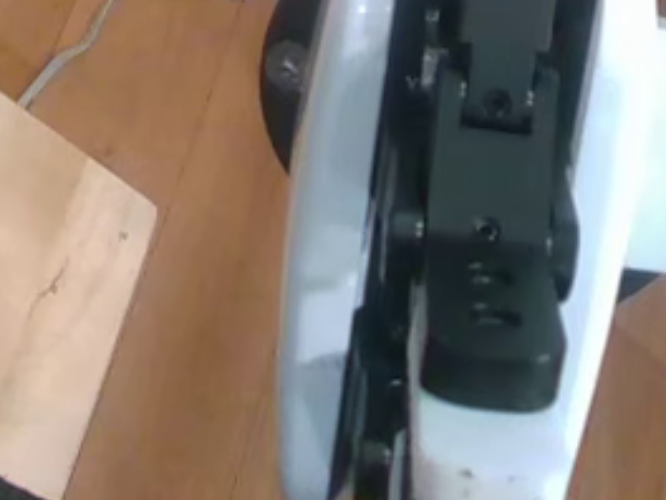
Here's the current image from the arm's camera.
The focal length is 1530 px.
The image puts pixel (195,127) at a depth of 6.1 feet.
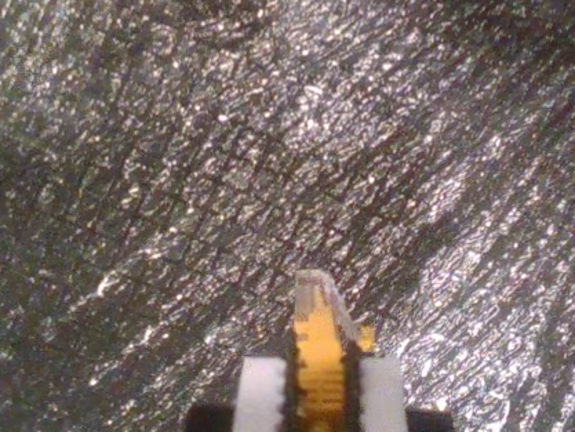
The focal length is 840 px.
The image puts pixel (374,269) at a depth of 0.8 feet.
